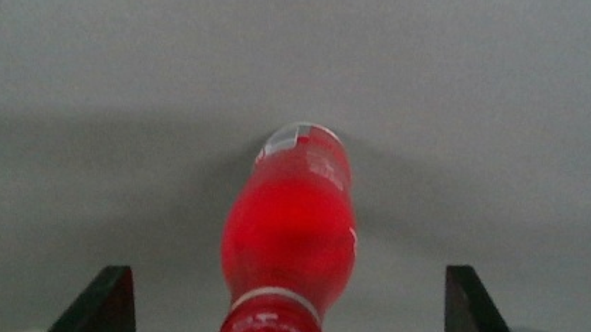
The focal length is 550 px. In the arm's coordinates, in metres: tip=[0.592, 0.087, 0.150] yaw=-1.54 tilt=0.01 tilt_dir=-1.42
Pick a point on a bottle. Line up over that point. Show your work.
Bottle: pixel (286, 238)
Where the gripper would land: (283, 276)
Gap right in the image ≈ 0.000 m
Gap up in the image ≈ 0.003 m
Image right, in the arm's axes = (cos(yaw), sin(yaw)) = (cos(-1.54), sin(-1.54)) = (0.031, -1.000)
Image up, in the arm's axes = (-sin(yaw), cos(yaw)) = (1.000, 0.031)
Move = gap right × image right + gap up × image up = 0.000 × (0.031, -1.000) + 0.003 × (1.000, 0.031) = (0.003, 0.000) m
New position = tip + move = (0.592, 0.087) + (0.003, 0.000) = (0.595, 0.087) m
Length of the move = √(0.003² + 0.000²) = 0.003 m
Already lined up (within 0.02 m)? 0.003 < 0.02, so yes
